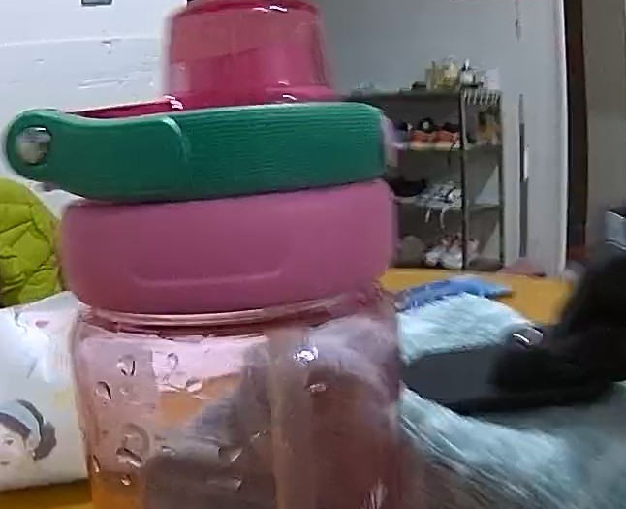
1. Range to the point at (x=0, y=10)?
1494 millimeters
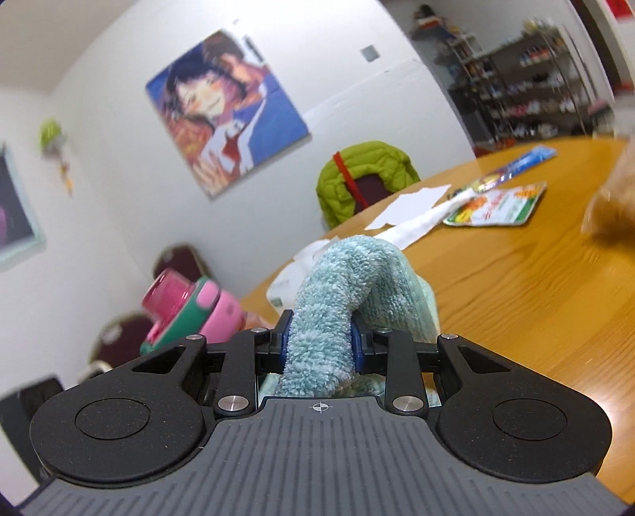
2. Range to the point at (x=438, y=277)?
344 millimeters
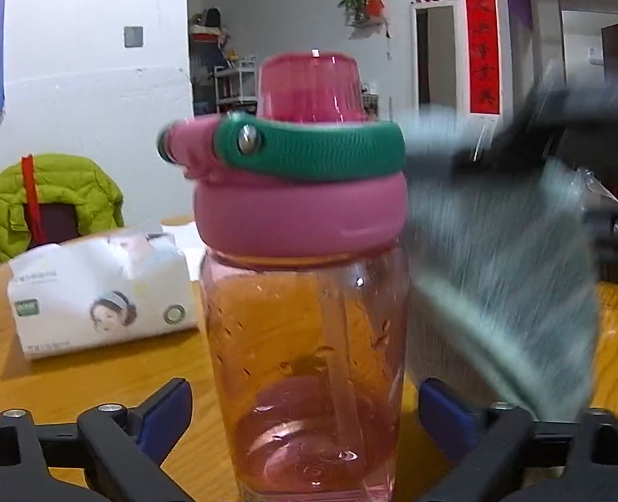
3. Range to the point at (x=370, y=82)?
2924 millimeters
